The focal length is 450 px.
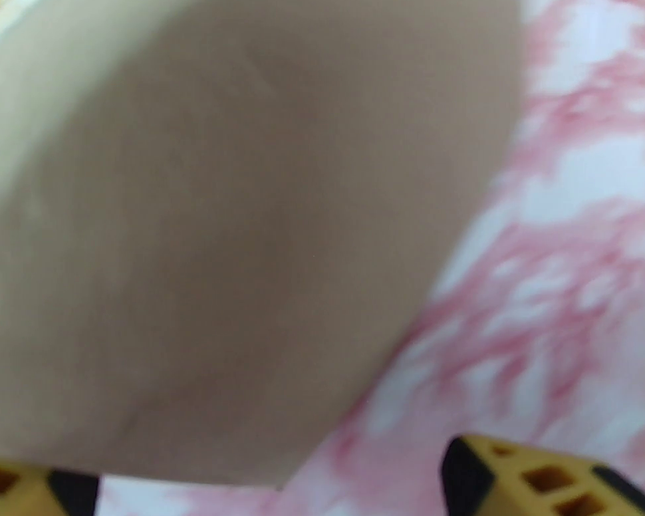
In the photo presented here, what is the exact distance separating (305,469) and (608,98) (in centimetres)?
27.3

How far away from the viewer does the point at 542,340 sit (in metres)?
0.173

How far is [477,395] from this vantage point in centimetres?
17.0

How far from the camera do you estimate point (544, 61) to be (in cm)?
24.3

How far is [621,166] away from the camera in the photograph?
0.197 meters

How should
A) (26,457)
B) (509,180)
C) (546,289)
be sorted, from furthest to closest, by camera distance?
(509,180) > (546,289) > (26,457)

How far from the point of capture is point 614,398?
0.151m

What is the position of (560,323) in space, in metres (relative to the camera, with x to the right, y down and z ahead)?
(0.107, 0.029, 0.173)

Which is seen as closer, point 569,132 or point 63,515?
point 63,515

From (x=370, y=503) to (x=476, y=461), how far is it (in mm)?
99

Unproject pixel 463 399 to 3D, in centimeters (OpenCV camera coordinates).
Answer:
(6.0, 5.8, 17.1)

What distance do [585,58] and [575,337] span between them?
196 millimetres

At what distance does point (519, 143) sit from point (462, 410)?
0.144 m

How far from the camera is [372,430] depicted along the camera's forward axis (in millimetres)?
174

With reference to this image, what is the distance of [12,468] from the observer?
6.3cm

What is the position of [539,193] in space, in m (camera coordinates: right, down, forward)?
(0.112, -0.032, 0.203)

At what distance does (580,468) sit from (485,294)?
0.125 metres

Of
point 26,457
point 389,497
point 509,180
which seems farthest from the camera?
point 509,180

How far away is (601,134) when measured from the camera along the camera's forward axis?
0.209 metres

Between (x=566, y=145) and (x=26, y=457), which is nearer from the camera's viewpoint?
(x=26, y=457)

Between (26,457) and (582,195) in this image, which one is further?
(582,195)

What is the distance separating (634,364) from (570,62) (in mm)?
196

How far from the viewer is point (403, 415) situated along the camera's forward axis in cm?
17.4
